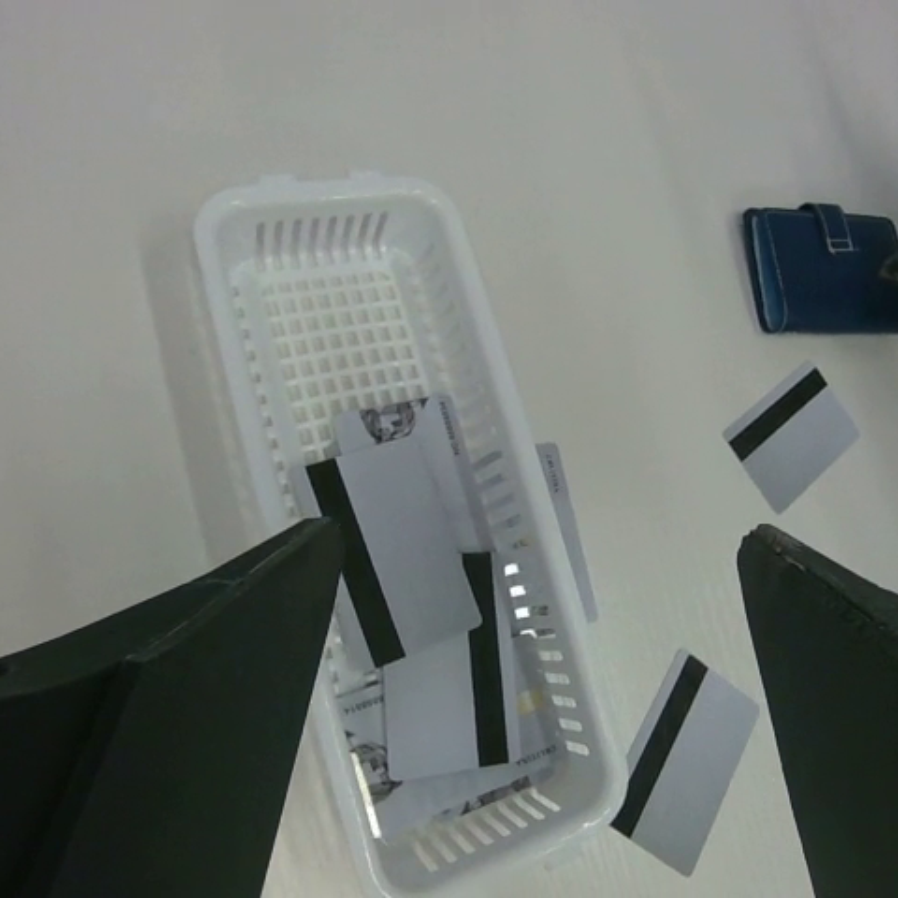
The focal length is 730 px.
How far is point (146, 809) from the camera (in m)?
0.079
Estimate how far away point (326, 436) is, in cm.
30.6
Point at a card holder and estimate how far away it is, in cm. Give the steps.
Position in the image: (816, 257)
Edge pixels: (825, 204), (829, 333)
Size in pixels = sqrt((829 - 825)^2 + (333 - 204)^2) = 129 px
Actual size ≈ 7.7 cm
Distance = focal length * actual size / size in pixels = 730 * 7.7 / 129 = 43.6 cm
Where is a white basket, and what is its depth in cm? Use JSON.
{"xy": [347, 298], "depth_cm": 32.2}
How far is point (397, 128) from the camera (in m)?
0.354
